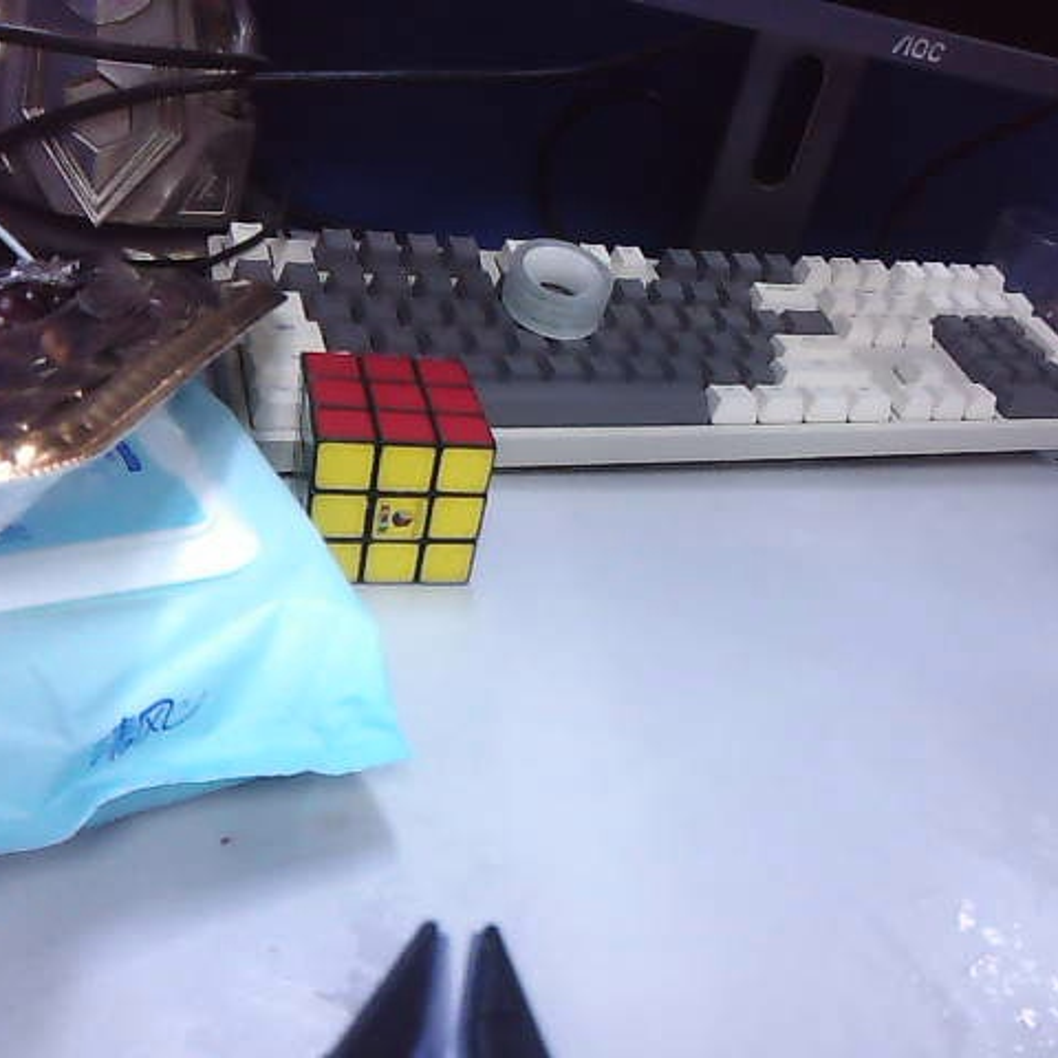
To find the pale blue soft pack in a copy of this photo rotated 180 degrees, should you look on the left or right? right
Which side of the colourful puzzle cube located at (397,461) needs a block so the pale blue soft pack can't slide sideways into it, right or left, from the camera's view? left
